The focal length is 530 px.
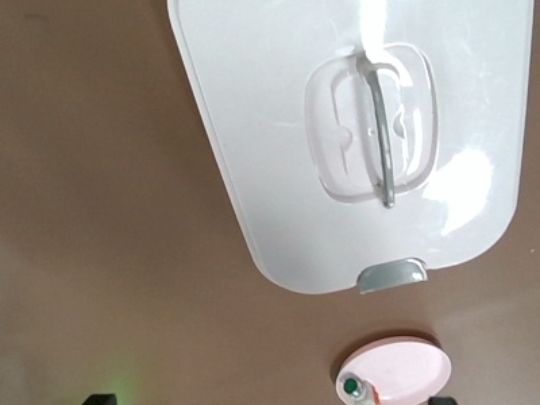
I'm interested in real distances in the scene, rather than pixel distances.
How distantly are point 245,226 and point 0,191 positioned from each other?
309 millimetres

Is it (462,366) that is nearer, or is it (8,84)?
(8,84)

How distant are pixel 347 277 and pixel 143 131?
257 mm

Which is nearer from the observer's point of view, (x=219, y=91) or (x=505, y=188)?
(x=219, y=91)

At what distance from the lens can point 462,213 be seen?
0.439m

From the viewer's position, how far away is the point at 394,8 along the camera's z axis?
0.339 meters

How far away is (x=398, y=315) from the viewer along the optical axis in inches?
29.18

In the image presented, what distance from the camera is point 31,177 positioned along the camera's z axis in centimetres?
57.8

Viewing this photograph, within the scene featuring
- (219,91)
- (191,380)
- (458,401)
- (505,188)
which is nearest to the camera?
(219,91)

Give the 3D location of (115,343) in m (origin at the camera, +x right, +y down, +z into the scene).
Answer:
(-0.216, 0.198, 0.739)

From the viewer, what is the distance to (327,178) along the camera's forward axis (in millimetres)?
416

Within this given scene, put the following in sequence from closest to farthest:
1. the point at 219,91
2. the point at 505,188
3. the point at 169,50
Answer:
1. the point at 219,91
2. the point at 505,188
3. the point at 169,50

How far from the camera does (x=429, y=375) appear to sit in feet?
2.665

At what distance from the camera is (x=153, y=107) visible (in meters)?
0.537

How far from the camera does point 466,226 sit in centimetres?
44.7

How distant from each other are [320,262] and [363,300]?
0.281m

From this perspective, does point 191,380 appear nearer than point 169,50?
No

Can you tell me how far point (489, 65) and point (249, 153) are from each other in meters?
0.184

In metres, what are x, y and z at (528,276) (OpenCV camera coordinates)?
(0.365, 0.104, 0.709)

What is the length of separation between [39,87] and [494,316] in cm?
66.7

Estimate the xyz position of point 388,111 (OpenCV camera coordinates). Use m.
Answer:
(0.087, -0.067, 0.384)

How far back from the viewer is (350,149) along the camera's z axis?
1.312 feet

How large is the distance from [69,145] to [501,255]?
0.550m
